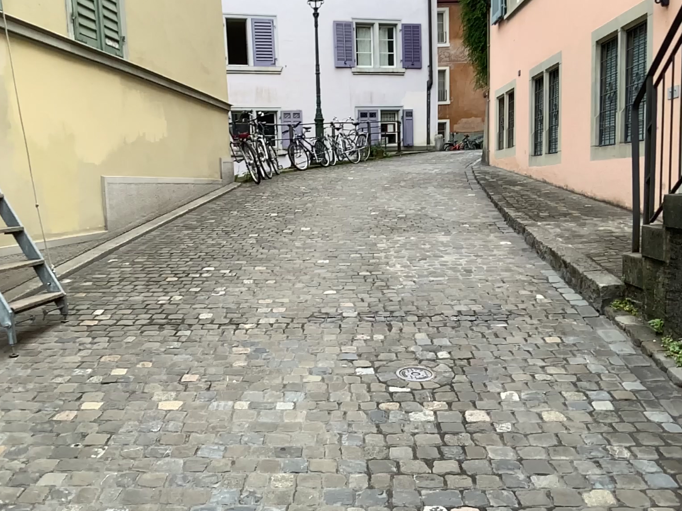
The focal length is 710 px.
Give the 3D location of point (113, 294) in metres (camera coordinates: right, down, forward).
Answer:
(-1.60, 0.27, 4.88)

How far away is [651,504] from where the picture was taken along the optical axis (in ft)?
8.02

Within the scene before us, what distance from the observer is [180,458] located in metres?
2.70

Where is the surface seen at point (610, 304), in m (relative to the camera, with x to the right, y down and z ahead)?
(1.63, 0.30, 4.37)

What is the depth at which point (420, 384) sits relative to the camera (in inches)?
133

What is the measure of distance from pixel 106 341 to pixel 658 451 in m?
2.84

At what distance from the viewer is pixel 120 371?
355 cm

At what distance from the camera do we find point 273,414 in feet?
10.1

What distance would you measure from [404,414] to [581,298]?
2.08 meters

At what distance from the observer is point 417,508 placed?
2397 mm

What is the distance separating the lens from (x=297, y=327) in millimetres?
4192

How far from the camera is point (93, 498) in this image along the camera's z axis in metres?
2.42

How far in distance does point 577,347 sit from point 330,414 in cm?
152

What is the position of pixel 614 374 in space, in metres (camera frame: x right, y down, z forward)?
(1.31, 0.57, 3.48)

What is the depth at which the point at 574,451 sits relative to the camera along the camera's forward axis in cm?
278

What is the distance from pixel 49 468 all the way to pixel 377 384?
150 centimetres
